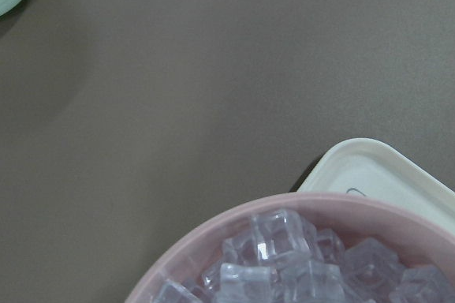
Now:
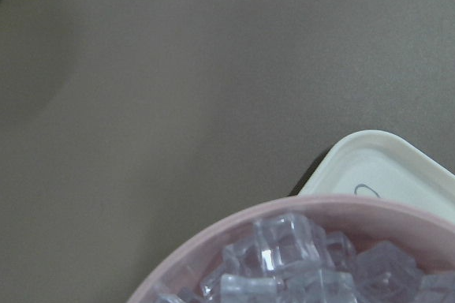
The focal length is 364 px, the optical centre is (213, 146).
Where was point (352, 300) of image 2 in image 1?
[339, 289]
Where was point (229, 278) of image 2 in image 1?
[228, 266]
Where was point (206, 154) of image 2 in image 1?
[209, 158]
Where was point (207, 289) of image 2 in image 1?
[208, 280]
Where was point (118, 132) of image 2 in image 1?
[128, 137]
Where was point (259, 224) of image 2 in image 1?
[255, 219]
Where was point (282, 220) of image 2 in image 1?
[276, 216]
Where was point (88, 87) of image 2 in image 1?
[101, 95]
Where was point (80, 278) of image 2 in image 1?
[90, 270]
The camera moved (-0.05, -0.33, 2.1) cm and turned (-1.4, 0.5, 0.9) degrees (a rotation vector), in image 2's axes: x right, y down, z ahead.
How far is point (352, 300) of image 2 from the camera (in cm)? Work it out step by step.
Match in image 1: (339, 289)
Lens distortion: small
Without the rotation = (339, 289) rotated by (1.4, -0.5, -0.9) degrees = (336, 276)
Disparity in y = 276 - 300 = -24 px
Pixels from centre = 276 - 146 = 130 px
Depth = (focal length * move down - pixels from centre * move ahead) / disparity = (364 * (-0.33) - 130 * 2.1) / (-24) = (-120.12 - 273) / (-24) = -393.12 / (-24) = 16.4 cm
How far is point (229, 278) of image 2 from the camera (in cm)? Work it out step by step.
Match in image 1: (228, 266)
Lens distortion: small
Without the rotation = (228, 266) rotated by (1.4, -0.5, -0.9) degrees = (227, 256)
Disparity in y = 256 - 278 = -22 px
Pixels from centre = 256 - 146 = 110 px
Depth = (focal length * move down - pixels from centre * move ahead) / disparity = (364 * (-0.33) - 110 * 2.1) / (-22) = (-120.12 - 231) / (-22) = -351.12 / (-22) = 16.0 cm
